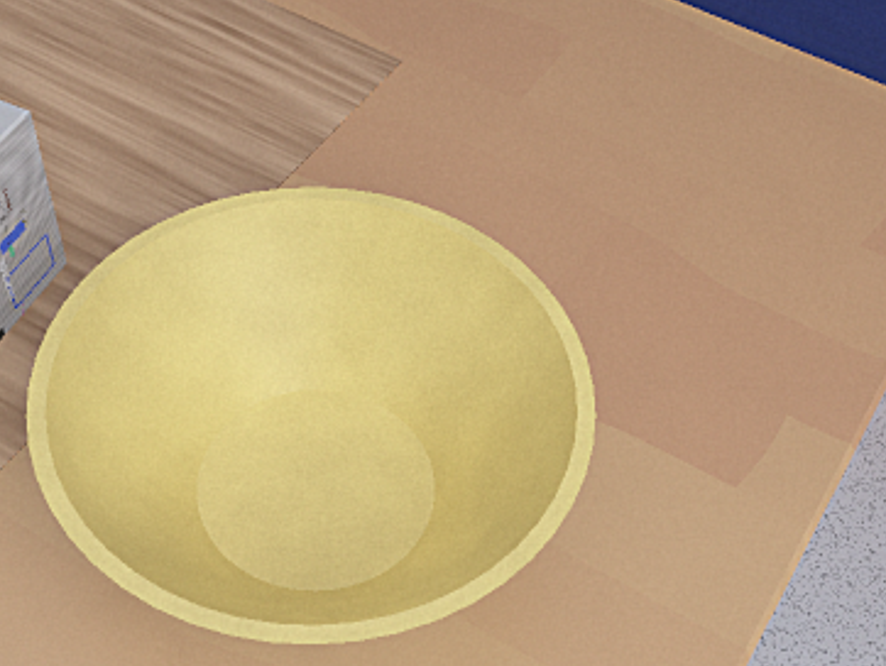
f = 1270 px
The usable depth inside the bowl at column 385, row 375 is 4 cm.
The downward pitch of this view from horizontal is 50 degrees.
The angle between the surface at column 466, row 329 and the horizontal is 54 degrees.
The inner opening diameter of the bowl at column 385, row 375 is 12 cm.
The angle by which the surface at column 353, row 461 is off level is 0 degrees.
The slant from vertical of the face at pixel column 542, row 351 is 30 degrees.
